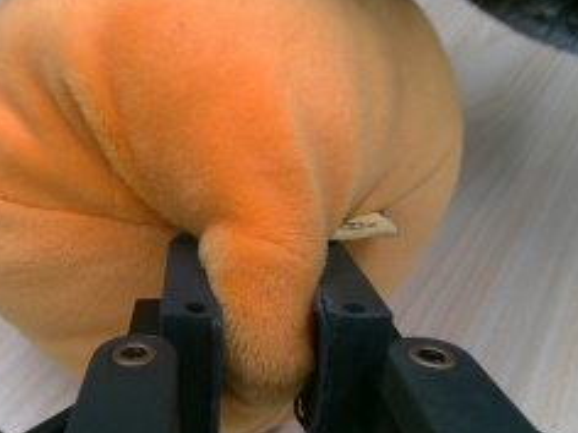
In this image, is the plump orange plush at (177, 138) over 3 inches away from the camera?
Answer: yep
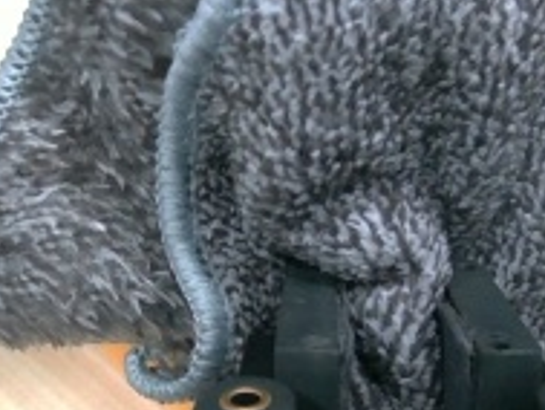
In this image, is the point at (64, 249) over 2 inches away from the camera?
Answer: yep
